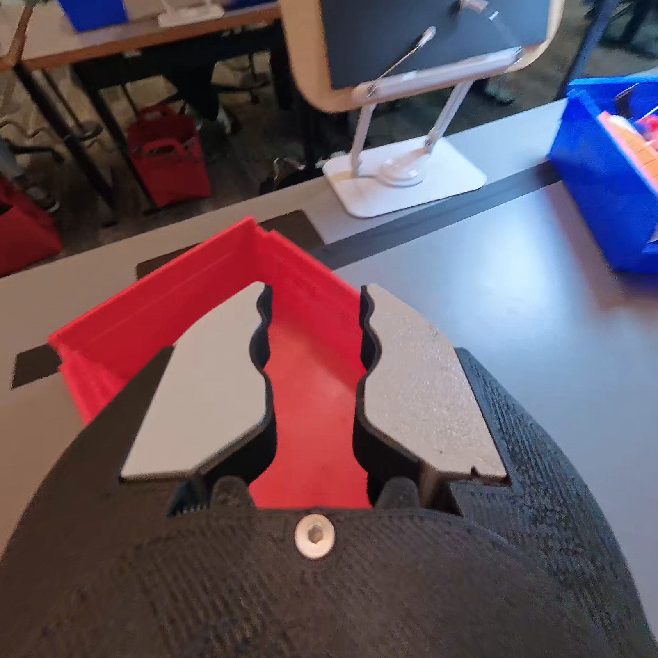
Operator: How far does point 646,64 lie from the point of view of this shot? Tell me briefly.
Robot: 2.24 m from the camera.
Operator: How far into the scene is point 31,293, counting from the camera? Tell me briefly.
Robot: It's about 0.43 m away.
Operator: What depth does the camera see point 535,390 at? Tell me briefly.
Robot: I'd estimate 0.34 m.
Operator: How far away from the viewer does point 16,522 sit? Tell me briefly.
Robot: Around 0.29 m.
Operator: Find which of point 622,222 and point 231,334 lies farther from the camera. Tell me briefly.
Robot: Point 622,222 is more distant.
Operator: distance point 16,522 and point 535,390
Tell me briefly.
Robot: approx 0.49 m
Operator: Depth of point 610,35 from the viewer? Tell me briefly.
Robot: Its depth is about 2.52 m.
